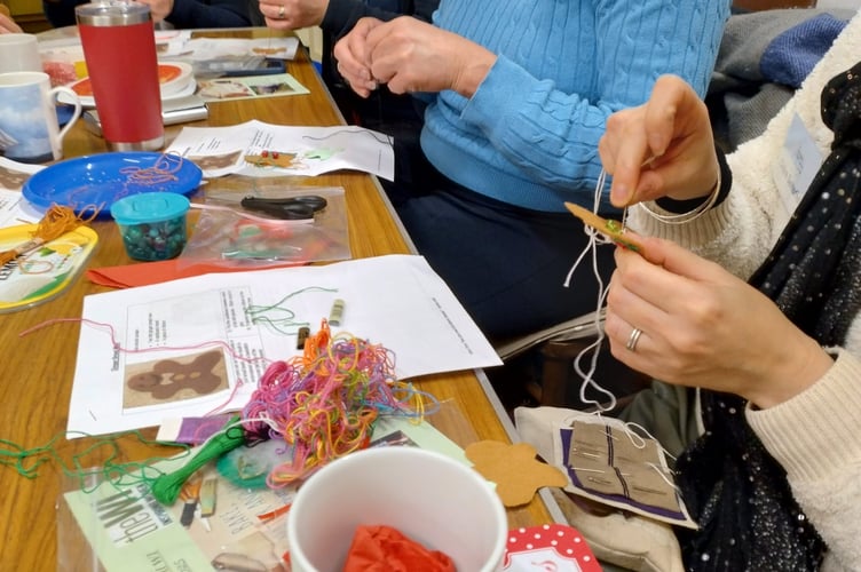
> What distance is the blue plastic lid at (149,207) from the camera at?
[1] 48.5 inches [2] 34.4 inches
2
> Let me check the distance from the black-handled scissors at (286,206) to the felt flower shape at (513,470).
[1] 9.9 inches [2] 15.1 inches [3] 6.5 inches [4] 23.0 inches
2
> For the gold bracelet at (689,213) and the felt flower shape at (513,470), whose distance to the camera is larger?
[1] the felt flower shape [2] the gold bracelet
2
> distance camera the black-handled scissors
[1] 37.7 inches [2] 78.9 inches
1
> Calculate the distance from the blue plastic lid at (149,207) to the gold bracelet at (689,213).
[1] 10.8 inches [2] 17.6 inches
2
> From the camera's point of view, is the surface at (579,331) or the surface at (838,181) farther away?
[1] the surface at (579,331) [2] the surface at (838,181)
1
> Along the viewing direction, how far away is the surface at (554,124)?
[1] 25.3 inches [2] 37.3 inches
2
> Looking at this photo, what's the depth of the navy trousers?
[1] 41.6 inches [2] 72.0 inches
1
